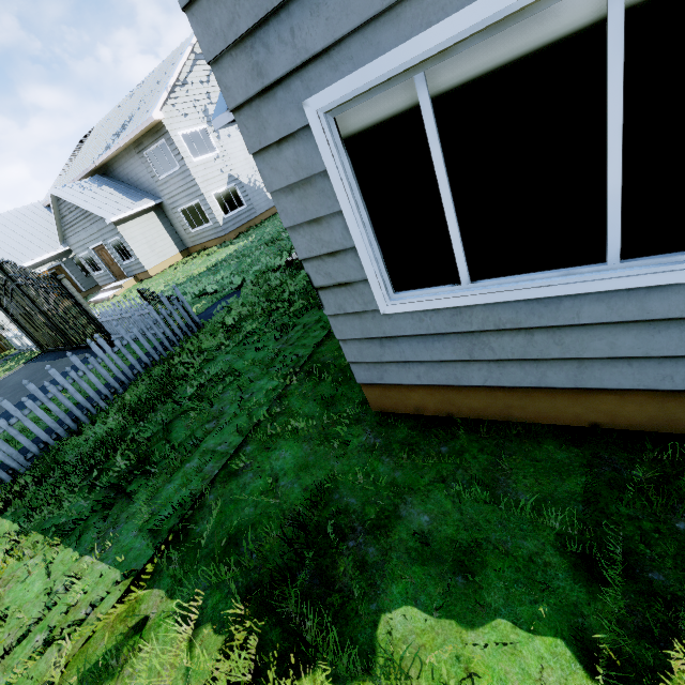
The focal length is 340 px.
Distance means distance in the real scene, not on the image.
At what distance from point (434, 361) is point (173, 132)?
19.7 metres

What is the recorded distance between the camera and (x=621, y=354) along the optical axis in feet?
6.51

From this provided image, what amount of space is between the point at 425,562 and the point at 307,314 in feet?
15.3

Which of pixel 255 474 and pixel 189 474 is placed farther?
pixel 189 474

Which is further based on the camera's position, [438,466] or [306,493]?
[306,493]

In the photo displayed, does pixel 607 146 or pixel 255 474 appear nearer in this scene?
pixel 607 146

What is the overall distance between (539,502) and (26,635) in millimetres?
4189

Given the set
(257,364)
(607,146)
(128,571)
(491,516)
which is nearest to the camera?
(607,146)

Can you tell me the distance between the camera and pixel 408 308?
2.43 metres

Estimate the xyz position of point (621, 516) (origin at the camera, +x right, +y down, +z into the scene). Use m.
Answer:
(1.60, 1.00, 1.96)

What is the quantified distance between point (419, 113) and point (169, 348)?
7242 mm

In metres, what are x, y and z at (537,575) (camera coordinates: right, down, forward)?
(1.08, 1.28, 1.89)

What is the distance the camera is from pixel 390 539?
2352mm

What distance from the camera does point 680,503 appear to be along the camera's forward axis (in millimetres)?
1911

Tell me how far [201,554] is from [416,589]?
1819 millimetres

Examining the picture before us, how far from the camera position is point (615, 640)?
5.20 ft

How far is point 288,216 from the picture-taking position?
239 cm

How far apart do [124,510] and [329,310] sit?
3174mm

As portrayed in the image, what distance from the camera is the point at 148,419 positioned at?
17.4 feet

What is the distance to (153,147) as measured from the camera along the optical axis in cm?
1745

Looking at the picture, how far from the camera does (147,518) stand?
11.2 ft

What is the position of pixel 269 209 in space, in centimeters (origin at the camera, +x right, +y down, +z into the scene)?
(-469, -852, 2191)

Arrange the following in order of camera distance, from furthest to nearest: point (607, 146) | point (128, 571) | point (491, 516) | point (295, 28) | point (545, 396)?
point (128, 571), point (545, 396), point (491, 516), point (295, 28), point (607, 146)
